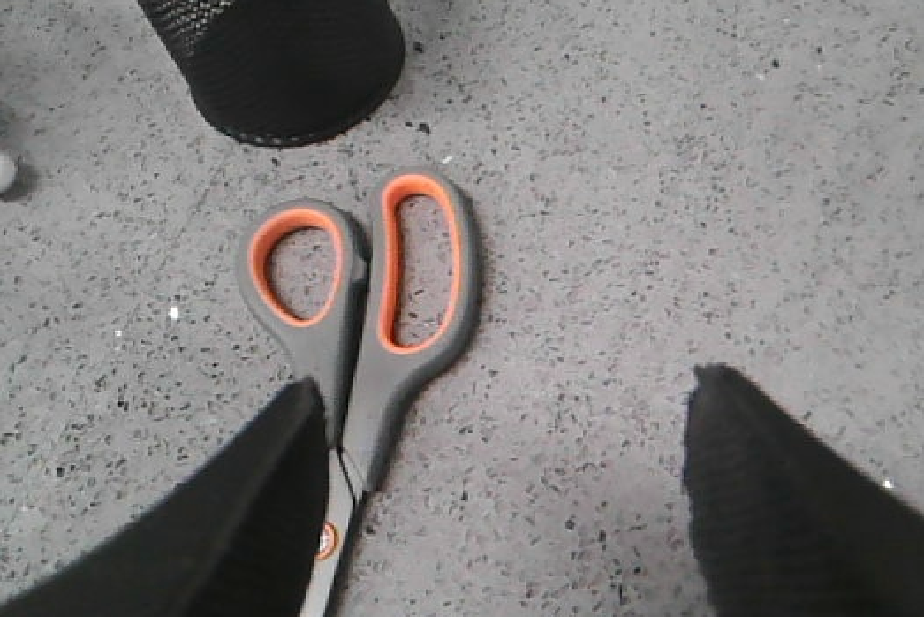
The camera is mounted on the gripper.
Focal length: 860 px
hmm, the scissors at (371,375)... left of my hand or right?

left

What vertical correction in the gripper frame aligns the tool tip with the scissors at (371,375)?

6.7 cm down

